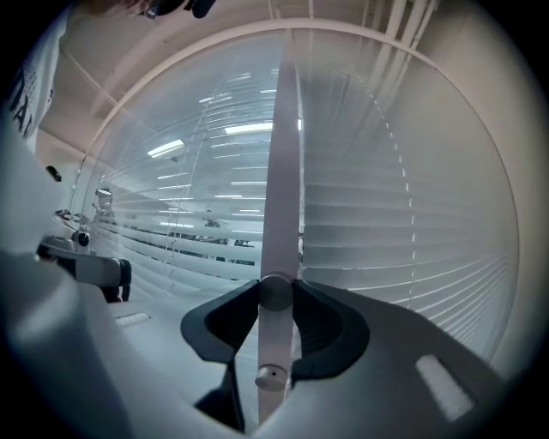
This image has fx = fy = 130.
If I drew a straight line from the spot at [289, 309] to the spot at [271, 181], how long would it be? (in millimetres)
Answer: roughly 114 mm
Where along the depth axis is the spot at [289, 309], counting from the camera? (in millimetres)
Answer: roughly 96 mm
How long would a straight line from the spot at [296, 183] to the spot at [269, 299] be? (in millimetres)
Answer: roughly 104 mm
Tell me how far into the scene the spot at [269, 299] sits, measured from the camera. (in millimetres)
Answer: roughly 98 mm
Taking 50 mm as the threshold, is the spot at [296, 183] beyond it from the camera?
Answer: yes
